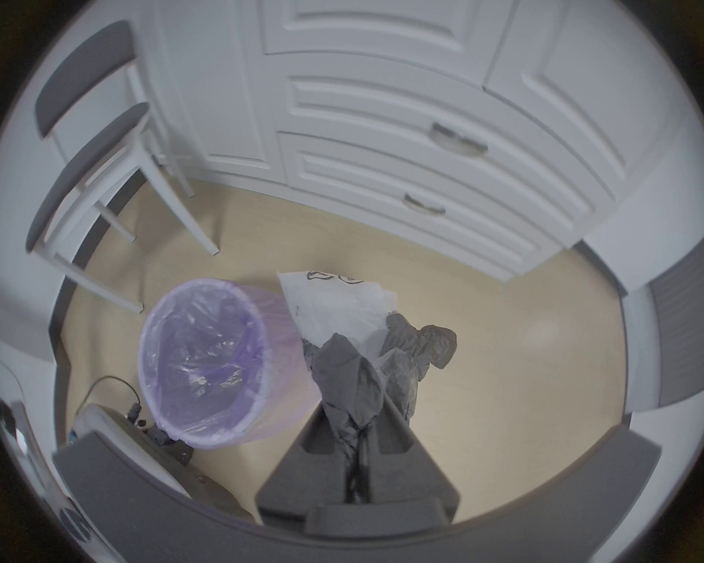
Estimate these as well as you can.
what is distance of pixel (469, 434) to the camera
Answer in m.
0.372 m
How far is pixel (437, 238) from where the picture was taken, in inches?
20.9 in
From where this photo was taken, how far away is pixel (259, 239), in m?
0.551 m
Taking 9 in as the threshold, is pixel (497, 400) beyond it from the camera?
Yes
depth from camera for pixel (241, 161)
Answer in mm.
497 mm
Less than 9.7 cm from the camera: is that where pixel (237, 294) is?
No
